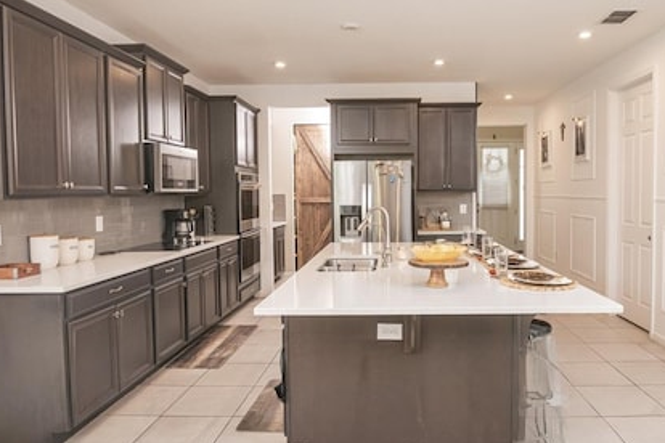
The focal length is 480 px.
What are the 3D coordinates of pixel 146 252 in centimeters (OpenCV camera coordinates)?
(-142, 24, 393)

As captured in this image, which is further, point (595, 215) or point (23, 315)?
point (595, 215)

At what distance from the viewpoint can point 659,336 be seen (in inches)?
149

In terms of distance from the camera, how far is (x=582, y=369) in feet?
11.0

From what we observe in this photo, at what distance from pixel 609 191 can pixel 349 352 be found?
381cm

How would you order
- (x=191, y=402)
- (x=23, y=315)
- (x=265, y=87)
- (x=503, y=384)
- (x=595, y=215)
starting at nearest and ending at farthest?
(x=503, y=384), (x=23, y=315), (x=191, y=402), (x=595, y=215), (x=265, y=87)

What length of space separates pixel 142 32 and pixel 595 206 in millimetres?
4798

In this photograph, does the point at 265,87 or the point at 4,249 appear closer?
the point at 4,249

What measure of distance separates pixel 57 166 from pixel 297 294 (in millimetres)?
1691

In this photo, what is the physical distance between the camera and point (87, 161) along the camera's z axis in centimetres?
319

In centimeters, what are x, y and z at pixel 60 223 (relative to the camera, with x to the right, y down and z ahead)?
(-179, 1, 343)

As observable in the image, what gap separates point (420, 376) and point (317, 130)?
601 cm

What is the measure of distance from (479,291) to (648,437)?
52.9 inches

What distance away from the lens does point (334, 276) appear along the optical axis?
105 inches

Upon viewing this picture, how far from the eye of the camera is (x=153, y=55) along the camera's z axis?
12.8ft

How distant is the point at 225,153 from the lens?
5.27 m

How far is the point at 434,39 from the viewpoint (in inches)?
161

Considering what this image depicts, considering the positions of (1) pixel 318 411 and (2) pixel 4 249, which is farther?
(2) pixel 4 249

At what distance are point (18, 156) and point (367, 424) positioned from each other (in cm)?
222

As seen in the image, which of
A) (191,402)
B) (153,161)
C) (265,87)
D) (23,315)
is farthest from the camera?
(265,87)

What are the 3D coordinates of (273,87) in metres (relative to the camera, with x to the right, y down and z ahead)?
(-0.70, -1.67, 6.02)

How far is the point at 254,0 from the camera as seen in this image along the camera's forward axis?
337 centimetres

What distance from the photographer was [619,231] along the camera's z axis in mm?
4631
